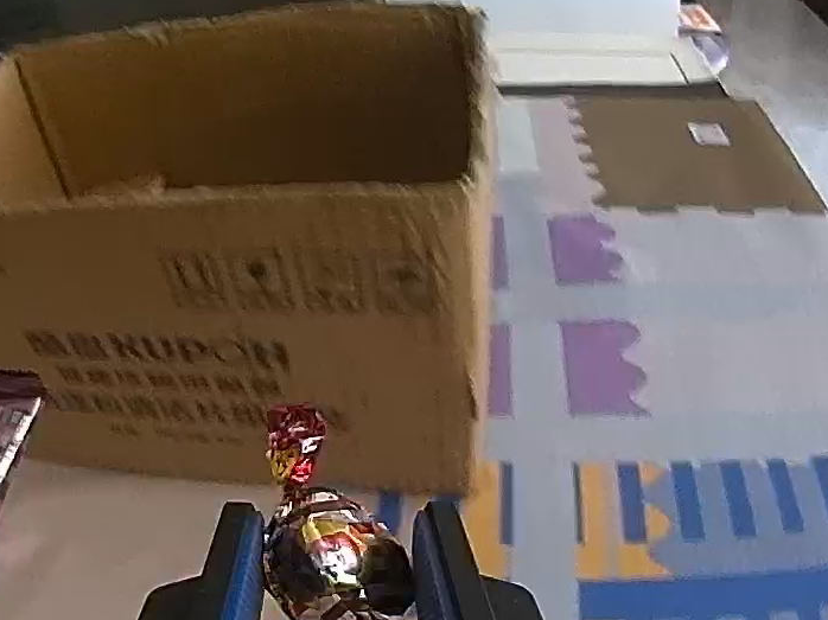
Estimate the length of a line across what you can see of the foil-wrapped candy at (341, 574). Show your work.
Real size ≈ 2.1 cm
Edge pixels: (284, 611), (396, 540)
Size in the image = √((396 − 284)² + (611 − 540)²) = 133 px
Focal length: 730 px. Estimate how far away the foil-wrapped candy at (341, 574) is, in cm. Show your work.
Distance from the camera = focal length × real size / size in the image = 730 × 2.1 / 133 = 11.5 cm
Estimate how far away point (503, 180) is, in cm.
45.0
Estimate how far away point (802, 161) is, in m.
1.674
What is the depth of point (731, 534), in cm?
25.2
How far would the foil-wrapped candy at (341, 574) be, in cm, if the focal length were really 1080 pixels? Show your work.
Distance from the camera = focal length × real size / size in the image = 1080 × 2.1 / 133 = 17.1 cm
